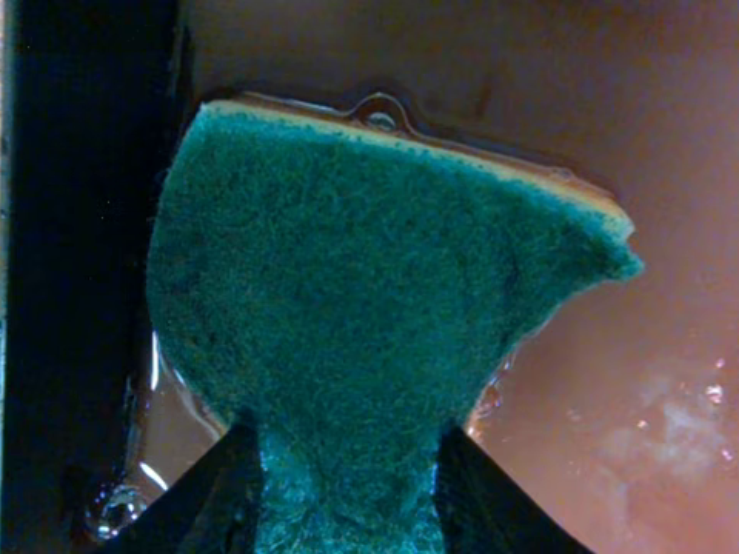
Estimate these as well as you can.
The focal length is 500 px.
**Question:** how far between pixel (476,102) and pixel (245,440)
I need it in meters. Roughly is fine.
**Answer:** Roughly 0.07 m

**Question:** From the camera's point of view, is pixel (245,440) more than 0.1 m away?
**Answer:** No

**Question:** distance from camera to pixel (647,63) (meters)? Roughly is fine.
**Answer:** Roughly 0.09 m

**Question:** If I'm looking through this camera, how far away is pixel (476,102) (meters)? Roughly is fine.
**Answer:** Roughly 0.09 m

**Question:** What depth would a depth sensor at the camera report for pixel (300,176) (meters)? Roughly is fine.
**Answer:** Roughly 0.07 m

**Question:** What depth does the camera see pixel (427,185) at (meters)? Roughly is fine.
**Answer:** Roughly 0.07 m

